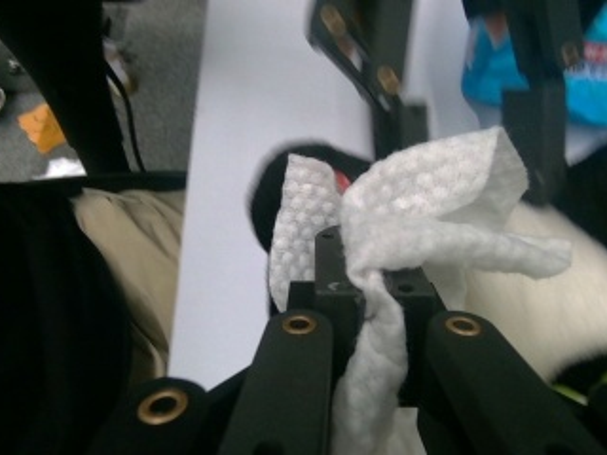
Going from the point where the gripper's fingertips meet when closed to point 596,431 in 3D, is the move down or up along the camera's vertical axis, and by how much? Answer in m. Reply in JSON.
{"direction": "down", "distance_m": 0.019}

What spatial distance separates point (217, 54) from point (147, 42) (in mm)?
1143

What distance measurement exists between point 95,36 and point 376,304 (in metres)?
0.403

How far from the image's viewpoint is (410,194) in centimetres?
8.8

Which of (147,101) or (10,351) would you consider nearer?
(10,351)

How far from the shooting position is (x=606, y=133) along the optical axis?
26.0 cm

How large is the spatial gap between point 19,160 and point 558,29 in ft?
4.226

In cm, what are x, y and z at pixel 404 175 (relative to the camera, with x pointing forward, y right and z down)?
(8.9, 2.2, -1.1)

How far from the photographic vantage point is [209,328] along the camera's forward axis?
21.5cm

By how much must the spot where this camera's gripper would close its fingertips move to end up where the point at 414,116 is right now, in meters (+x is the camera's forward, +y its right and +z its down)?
(0.008, 0.021, -0.039)

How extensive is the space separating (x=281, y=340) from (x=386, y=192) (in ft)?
0.136

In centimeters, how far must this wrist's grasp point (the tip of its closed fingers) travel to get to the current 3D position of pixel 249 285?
12.2

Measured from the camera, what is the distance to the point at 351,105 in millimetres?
276

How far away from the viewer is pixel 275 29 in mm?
308

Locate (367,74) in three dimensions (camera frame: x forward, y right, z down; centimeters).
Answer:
(11.9, 1.9, -4.4)

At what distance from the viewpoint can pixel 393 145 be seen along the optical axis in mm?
125

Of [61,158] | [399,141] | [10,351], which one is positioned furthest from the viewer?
[61,158]

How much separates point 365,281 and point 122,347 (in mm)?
276

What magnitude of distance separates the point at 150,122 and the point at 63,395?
39.39 inches

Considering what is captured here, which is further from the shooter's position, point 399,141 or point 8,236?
point 8,236

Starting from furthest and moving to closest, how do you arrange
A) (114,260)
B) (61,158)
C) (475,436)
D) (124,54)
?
(124,54) > (61,158) > (114,260) > (475,436)

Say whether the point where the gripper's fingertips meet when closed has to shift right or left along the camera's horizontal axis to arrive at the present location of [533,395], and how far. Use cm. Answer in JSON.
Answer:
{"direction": "right", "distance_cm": 1.8}

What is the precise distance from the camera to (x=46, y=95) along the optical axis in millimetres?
431

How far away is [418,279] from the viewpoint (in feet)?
0.266

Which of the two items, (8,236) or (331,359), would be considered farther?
(8,236)

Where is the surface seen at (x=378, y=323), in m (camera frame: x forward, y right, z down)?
(0.077, 0.014, 0.018)

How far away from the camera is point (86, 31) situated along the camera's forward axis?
1.181 ft
